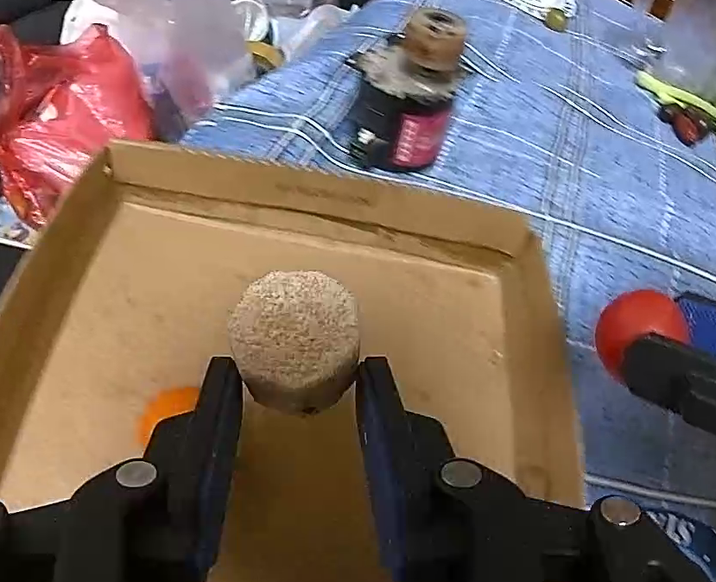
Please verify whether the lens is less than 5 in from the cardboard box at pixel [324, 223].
No

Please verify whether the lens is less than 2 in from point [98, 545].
No

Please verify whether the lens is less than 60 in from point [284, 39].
Yes

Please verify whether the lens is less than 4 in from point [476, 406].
No

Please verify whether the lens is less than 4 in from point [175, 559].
Yes

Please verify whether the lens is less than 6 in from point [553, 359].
No

